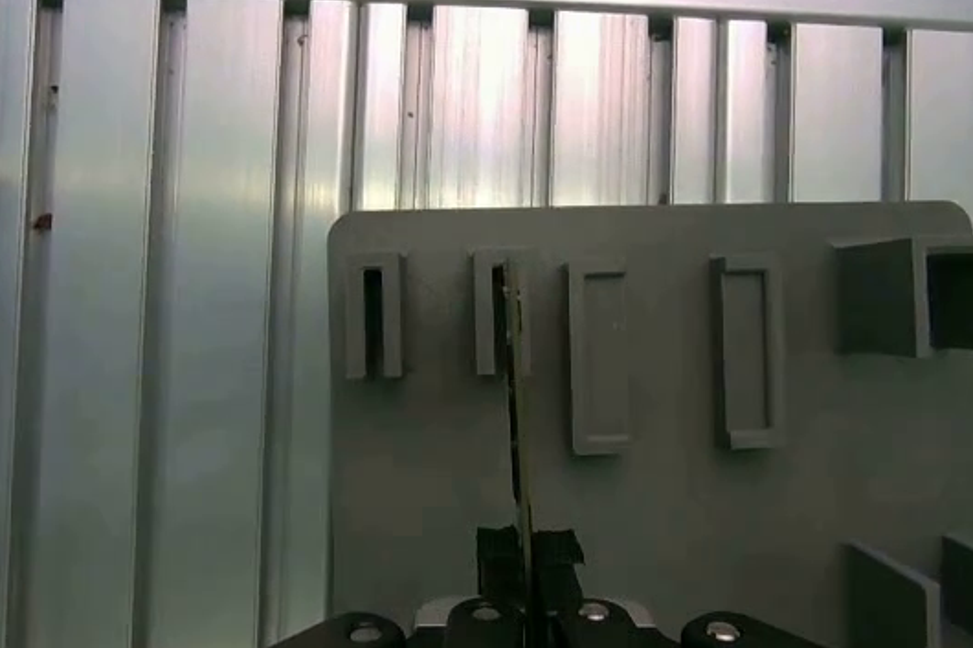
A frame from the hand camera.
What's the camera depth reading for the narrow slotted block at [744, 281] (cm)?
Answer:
22.3 centimeters
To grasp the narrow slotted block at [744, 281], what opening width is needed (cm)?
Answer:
2.0 centimeters
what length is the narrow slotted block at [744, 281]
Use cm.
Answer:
5.8 centimeters
